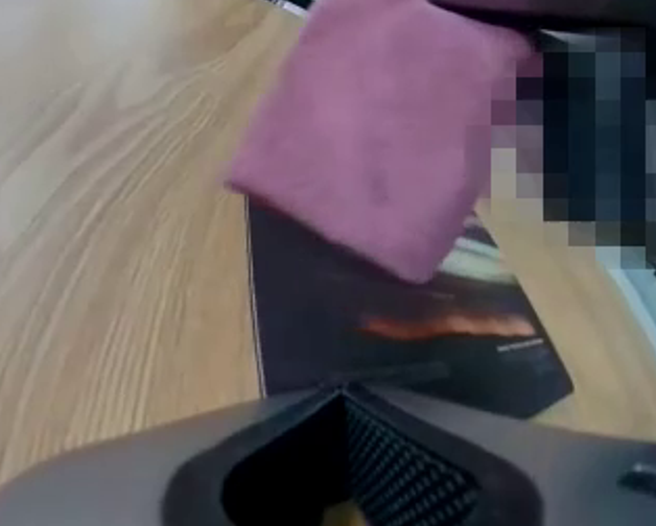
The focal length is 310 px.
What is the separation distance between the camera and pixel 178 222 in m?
0.13

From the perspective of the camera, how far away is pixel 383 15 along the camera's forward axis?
4.11 inches

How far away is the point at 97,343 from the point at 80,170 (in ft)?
0.26

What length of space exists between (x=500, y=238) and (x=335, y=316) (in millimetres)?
236

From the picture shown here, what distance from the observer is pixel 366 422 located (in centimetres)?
7.4

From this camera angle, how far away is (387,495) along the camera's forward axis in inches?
2.63

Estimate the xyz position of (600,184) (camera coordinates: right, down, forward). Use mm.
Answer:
(115, -30, 104)

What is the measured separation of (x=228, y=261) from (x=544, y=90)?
155mm

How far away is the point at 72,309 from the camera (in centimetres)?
8.6

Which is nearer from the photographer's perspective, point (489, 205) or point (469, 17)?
point (469, 17)

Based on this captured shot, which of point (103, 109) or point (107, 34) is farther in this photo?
point (107, 34)

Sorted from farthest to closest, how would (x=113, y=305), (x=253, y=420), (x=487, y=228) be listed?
1. (x=487, y=228)
2. (x=113, y=305)
3. (x=253, y=420)

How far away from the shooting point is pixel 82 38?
163mm

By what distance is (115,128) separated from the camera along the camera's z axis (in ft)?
0.45

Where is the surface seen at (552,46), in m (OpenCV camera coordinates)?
(0.099, -0.093, 0.101)

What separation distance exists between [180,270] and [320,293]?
60 mm

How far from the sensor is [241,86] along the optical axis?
224 millimetres

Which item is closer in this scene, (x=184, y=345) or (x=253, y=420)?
(x=253, y=420)

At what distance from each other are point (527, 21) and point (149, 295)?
18.6 cm

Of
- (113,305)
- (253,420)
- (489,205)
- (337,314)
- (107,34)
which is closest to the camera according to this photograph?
(253,420)

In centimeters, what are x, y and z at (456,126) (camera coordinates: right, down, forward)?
(4.9, -5.2, 10.8)

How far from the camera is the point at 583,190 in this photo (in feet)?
0.36

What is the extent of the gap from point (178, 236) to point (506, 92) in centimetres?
14.7
